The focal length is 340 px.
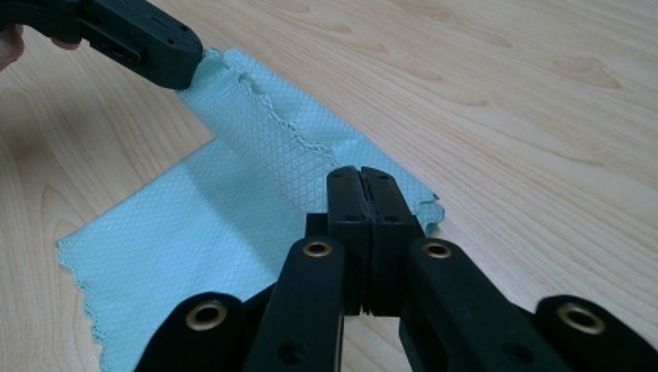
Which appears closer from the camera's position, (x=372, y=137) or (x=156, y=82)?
(x=156, y=82)

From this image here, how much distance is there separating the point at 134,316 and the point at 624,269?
208mm

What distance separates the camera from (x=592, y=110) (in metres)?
0.189

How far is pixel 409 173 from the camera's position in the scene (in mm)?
175

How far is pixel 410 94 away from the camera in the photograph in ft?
0.693

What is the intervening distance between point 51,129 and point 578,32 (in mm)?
363

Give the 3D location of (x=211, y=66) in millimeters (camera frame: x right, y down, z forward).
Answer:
(-51, -52, 149)

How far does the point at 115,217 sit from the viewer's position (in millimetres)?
178

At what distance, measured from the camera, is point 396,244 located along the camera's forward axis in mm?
74

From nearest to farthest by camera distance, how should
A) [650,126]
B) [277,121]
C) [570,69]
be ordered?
[277,121] < [650,126] < [570,69]

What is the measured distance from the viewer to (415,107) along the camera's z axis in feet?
0.670

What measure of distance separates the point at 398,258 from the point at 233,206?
0.120 meters

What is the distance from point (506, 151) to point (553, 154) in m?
0.023

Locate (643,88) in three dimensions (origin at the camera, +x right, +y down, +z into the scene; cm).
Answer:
(18.1, -5.6, 19.5)

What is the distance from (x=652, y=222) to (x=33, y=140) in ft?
1.144

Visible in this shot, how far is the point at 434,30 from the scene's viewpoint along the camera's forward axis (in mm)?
247

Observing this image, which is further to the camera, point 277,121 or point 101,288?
point 101,288

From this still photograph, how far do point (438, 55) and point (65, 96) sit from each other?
0.269 m

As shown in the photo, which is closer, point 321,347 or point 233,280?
point 321,347

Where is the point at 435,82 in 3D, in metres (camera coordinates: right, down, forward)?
(0.068, -0.066, 0.216)

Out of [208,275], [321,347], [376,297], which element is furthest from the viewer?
[208,275]

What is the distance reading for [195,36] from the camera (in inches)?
5.72

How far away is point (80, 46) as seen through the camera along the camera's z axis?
0.287 meters
